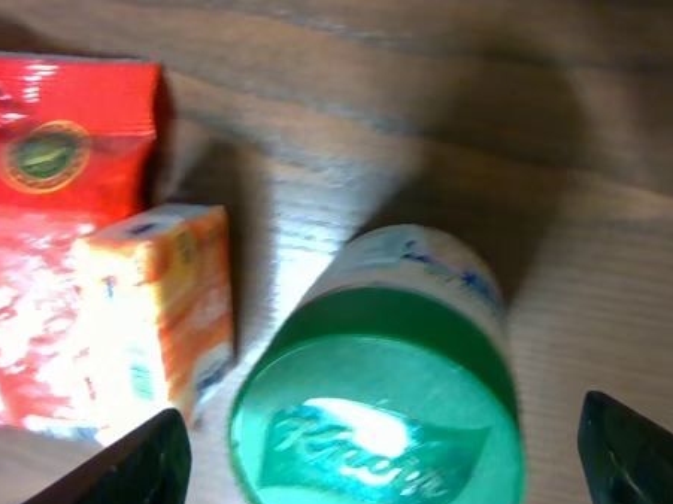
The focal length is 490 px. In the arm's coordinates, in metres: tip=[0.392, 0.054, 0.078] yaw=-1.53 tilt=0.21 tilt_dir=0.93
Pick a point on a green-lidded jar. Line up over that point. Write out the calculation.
Green-lidded jar: pixel (378, 452)
Going straight down, the gripper lands at: (377, 418)
Gap right in the picture ≈ 0.001 m
Gap up in the picture ≈ -0.009 m
Picture right, in the arm's axes = (cos(yaw), sin(yaw)) = (cos(-1.53), sin(-1.53)) = (0.041, -0.999)
Picture up, in the arm's axes = (-sin(yaw), cos(yaw)) = (0.999, 0.041)
Move = gap right × picture right + gap up × picture up = 0.001 × (0.041, -0.999) + (-0.009) × (0.999, 0.041) = (-0.009, -0.001) m
Target = tip + move = (0.392, 0.054) + (-0.009, -0.001) = (0.383, 0.053) m
Distance to move = √((-0.009)² + (-0.001)²) = 0.009 m
Lined up before the move (within 0.02 m)? 0.009 < 0.02, so yes
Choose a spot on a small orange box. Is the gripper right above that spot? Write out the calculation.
Small orange box: pixel (152, 261)
Going straight down, the gripper lands at: (377, 418)
Gap right in the picture ≈ -0.071 m
Gap up in the picture ≈ 0.021 m
Picture right, in the arm's axes = (cos(yaw), sin(yaw)) = (cos(-1.53), sin(-1.53)) = (0.041, -0.999)
Picture up, in the arm's axes = (-sin(yaw), cos(yaw)) = (0.999, 0.041)
Move = gap right × picture right + gap up × picture up = -0.071 × (0.041, -0.999) + 0.021 × (0.999, 0.041) = (0.018, 0.072) m
Target = tip + move = (0.392, 0.054) + (0.018, 0.072) = (0.410, 0.126) m
Distance to move = √(0.018² + 0.072²) = 0.074 m
Lined up (within 0.02 m)? 0.074 ≥ 0.02, so no
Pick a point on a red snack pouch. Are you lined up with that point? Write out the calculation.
Red snack pouch: pixel (42, 118)
Going straight down, the gripper lands at: (377, 418)
Gap right in the picture ≈ -0.131 m
Gap up in the picture ≈ 0.061 m
Picture right, in the arm's axes = (cos(yaw), sin(yaw)) = (cos(-1.53), sin(-1.53)) = (0.041, -0.999)
Picture up, in the arm's axes = (-sin(yaw), cos(yaw)) = (0.999, 0.041)
Move = gap right × picture right + gap up × picture up = -0.131 × (0.041, -0.999) + 0.061 × (0.999, 0.041) = (0.056, 0.133) m
Target = tip + move = (0.392, 0.054) + (0.056, 0.133) = (0.448, 0.187) m
Distance to move = √(0.056² + 0.133²) = 0.144 m
Lined up (within 0.02 m)? 0.144 ≥ 0.02, so no
